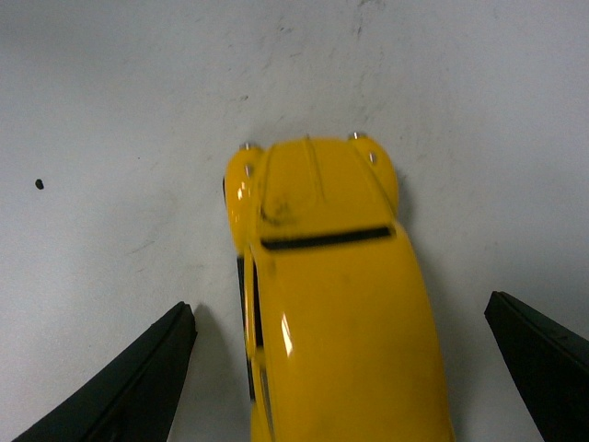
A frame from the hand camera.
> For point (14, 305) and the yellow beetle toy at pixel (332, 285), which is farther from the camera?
Point (14, 305).
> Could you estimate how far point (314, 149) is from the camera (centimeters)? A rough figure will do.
10 centimeters.
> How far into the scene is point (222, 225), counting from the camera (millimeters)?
111 millimeters.
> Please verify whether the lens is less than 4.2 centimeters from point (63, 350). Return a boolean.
False
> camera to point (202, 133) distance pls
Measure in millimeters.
120 millimeters.
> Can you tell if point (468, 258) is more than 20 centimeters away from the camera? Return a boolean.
False
